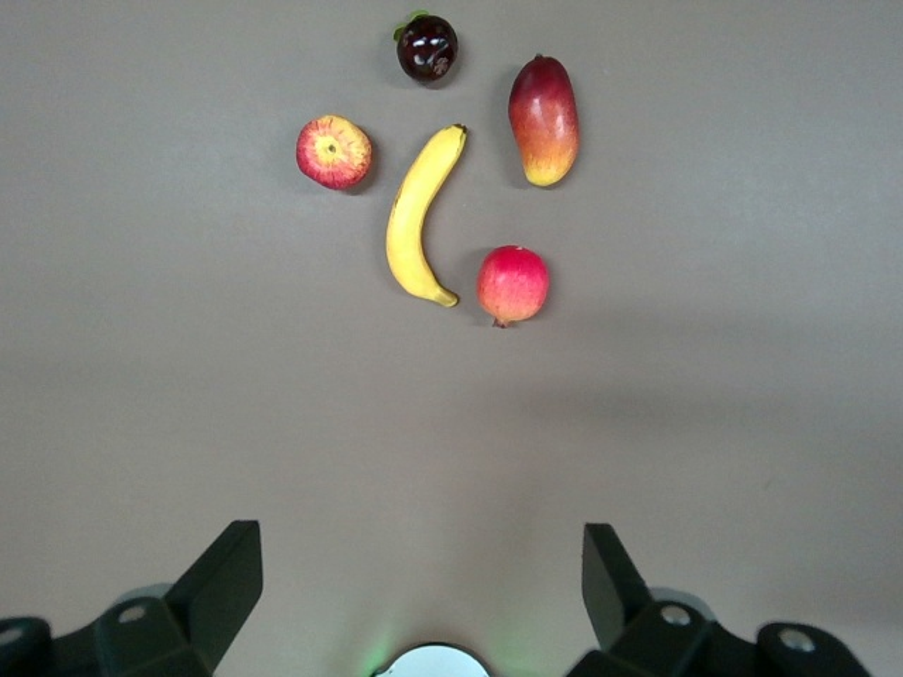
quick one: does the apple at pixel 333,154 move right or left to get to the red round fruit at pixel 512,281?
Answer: right
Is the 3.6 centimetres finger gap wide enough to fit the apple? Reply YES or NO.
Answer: NO.
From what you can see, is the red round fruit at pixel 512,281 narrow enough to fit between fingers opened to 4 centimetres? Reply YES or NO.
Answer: NO.
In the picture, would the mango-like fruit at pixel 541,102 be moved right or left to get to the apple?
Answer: left
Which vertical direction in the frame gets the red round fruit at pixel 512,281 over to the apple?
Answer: up
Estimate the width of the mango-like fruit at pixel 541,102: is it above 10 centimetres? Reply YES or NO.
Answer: NO.
